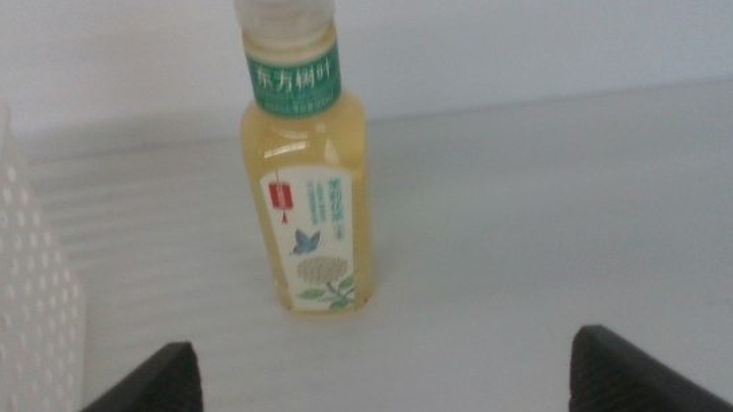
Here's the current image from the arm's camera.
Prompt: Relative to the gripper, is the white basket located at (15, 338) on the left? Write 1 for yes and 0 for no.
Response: 1

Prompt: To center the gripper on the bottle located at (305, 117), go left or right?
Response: left

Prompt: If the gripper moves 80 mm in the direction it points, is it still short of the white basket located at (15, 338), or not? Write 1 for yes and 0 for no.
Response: 1

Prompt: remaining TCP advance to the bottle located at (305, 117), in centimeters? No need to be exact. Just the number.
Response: 16

